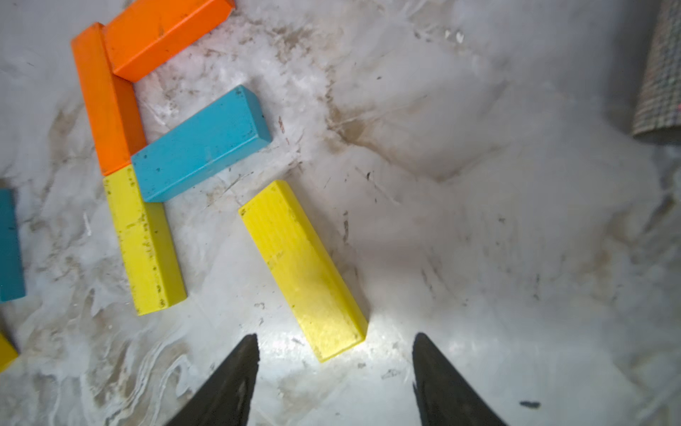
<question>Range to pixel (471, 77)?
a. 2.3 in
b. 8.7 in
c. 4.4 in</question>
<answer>c</answer>
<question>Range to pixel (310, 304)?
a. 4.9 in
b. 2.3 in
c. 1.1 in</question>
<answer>a</answer>
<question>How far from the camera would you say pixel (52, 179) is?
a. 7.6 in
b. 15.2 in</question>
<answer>a</answer>
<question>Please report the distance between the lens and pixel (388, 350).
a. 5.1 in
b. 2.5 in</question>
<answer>a</answer>
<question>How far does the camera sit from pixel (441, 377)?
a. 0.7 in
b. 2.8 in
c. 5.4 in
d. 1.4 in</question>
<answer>b</answer>
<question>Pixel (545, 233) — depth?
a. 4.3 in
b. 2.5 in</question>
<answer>a</answer>
